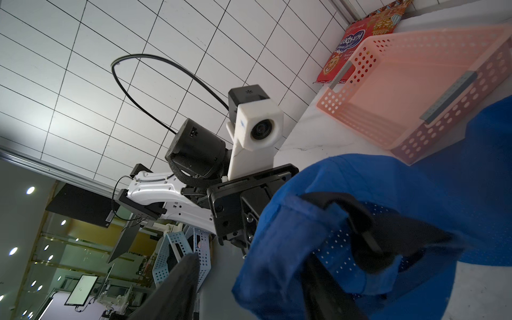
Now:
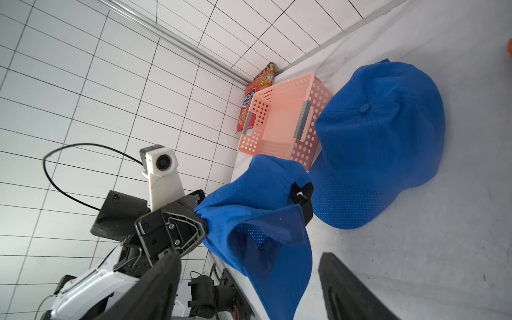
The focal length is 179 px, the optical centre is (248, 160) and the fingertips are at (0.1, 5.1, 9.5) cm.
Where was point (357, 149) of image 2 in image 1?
out of view
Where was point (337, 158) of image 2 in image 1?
[501, 172]
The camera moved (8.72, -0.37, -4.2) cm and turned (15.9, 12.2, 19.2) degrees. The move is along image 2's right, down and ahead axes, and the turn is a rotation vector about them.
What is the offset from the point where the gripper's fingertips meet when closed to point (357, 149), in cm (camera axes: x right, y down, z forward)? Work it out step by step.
Match in image 1: out of view, so can't triangulate
Depth ≈ 26.7 cm
Right of the camera ≈ 16.2 cm
Down from the camera ≈ -1.5 cm
Offset = (right, down, depth) - fingertips = (16.2, -1.5, 26.7) - (0.1, 5.1, 9.5) = (16.1, -6.6, 17.2) cm
If I closed now, would that point be between the fingertips? no
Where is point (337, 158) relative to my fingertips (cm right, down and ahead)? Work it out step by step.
Match in image 1: (501, 172)
Lens distortion: small
With the camera's turn undone = (501, 172) rotated by (-15.9, -12.2, -19.2) degrees = (412, 153)
Shift in x = 412 - 337 = 75 px
Pixels from centre = 412 - 248 = 164 px
Depth = (focal length × move right - pixels from centre × move ahead) / shift = (179 × 8.72 - 164 × (-4.2)) / 75 = (1560.88 - (-688.8)) / 75 = 2249.68 / 75 = 30.0 cm
Right of the camera = (x - centre x) × depth / focal length = (337 - 248) × 30.0 / 179 = 14.9 cm
Down from the camera = (y - centre y) × depth / focal length = (158 - 160) × 30.0 / 179 = -0.3 cm
Offset = (right, down, depth) - fingertips = (14.9, -0.3, 30.0) - (0.1, 5.1, 9.5) = (14.8, -5.4, 20.5) cm
If I closed now, would that point be between the fingertips? no
